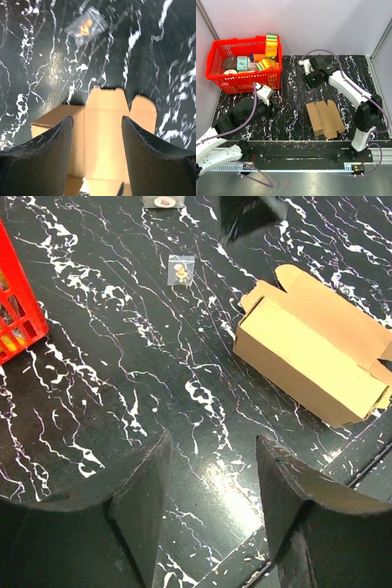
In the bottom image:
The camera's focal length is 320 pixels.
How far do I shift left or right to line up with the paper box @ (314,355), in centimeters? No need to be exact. right by 11
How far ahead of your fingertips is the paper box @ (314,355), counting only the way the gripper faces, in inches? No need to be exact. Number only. 7
